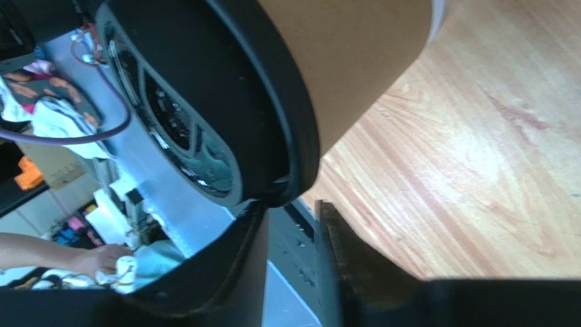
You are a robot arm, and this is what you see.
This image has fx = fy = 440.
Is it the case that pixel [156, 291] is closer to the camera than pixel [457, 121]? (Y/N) Y
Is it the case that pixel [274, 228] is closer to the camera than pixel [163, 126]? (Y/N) N
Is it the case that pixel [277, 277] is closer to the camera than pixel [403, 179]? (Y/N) N
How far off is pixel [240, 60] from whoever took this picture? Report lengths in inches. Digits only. 4.4
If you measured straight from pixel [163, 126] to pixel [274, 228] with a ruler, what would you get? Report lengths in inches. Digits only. 11.6
